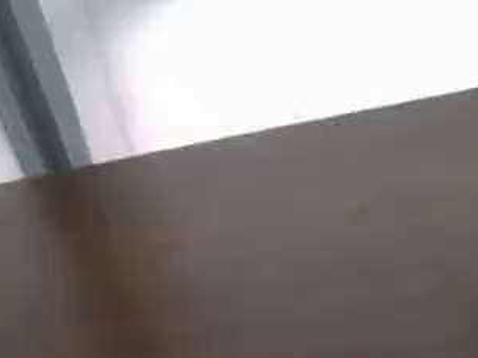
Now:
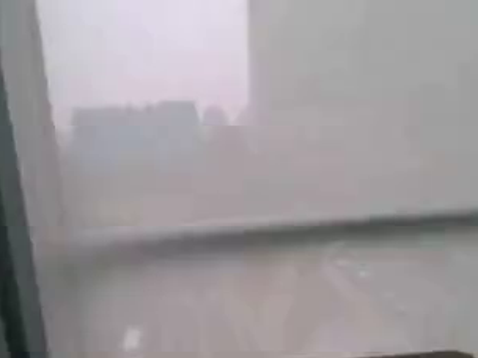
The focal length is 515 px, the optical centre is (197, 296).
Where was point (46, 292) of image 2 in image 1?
[59, 40]
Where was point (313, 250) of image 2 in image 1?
out of view
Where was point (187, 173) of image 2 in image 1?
out of view
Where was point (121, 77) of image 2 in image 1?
out of view
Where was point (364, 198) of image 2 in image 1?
out of view
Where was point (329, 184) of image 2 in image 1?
out of view
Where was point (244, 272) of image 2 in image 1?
out of view
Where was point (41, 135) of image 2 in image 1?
out of view
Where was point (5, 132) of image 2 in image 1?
out of view
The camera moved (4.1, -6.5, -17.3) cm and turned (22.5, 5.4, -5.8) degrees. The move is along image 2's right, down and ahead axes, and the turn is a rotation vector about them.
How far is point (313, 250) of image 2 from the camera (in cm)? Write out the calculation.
Match in image 1: out of view, so can't triangulate
Depth by eye ≈ 82.5 cm
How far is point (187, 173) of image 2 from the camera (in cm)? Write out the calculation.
Match in image 1: out of view, so can't triangulate
Depth by eye ≈ 78.6 cm
